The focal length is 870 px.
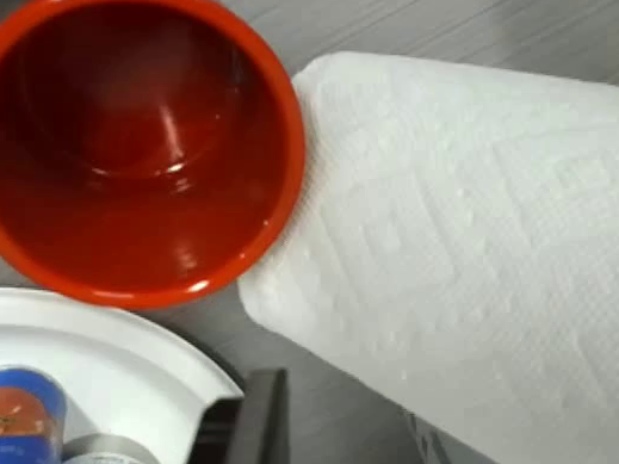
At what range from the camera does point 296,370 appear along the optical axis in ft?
1.24

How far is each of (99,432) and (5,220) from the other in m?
0.18

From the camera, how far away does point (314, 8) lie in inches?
12.14

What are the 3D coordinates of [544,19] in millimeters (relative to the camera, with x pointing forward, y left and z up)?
(322, -86, 77)

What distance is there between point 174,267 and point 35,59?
0.09 metres

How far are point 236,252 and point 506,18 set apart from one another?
147 millimetres

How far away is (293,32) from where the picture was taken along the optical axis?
31.0 centimetres

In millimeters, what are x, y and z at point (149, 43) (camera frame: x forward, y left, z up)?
(288, 50, 60)

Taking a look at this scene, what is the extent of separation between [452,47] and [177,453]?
0.20m

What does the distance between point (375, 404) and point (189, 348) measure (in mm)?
97

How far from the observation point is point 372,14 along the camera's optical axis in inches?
12.28

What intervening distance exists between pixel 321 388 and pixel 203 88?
151 mm

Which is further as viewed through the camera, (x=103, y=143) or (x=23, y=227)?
(x=103, y=143)

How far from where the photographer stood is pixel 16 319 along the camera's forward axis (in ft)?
1.08

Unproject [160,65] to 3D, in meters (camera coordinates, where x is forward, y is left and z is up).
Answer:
(0.291, 0.048, 0.053)

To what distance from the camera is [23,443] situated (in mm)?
322

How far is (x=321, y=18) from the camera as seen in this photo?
1.016 feet

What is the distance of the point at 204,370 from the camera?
0.35 meters

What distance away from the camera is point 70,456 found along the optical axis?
14.17 inches
